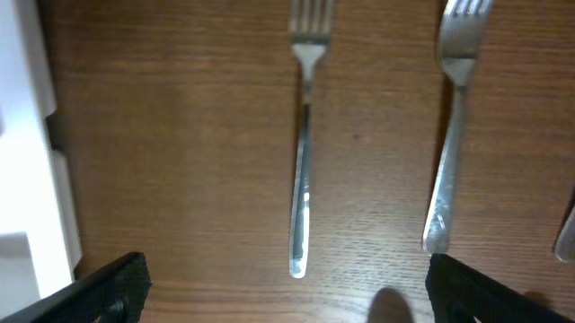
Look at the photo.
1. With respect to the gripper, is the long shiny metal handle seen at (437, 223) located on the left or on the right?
right
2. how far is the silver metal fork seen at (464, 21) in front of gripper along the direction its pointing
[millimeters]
124 mm along the approach axis.
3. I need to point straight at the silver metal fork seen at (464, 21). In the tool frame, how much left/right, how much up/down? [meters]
The gripper should go 0.108 m right and 0.075 m up.
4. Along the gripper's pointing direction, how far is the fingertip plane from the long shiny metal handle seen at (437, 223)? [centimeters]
Around 9.9 cm forward.
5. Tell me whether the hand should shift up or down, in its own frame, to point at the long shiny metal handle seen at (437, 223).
Move the gripper down.
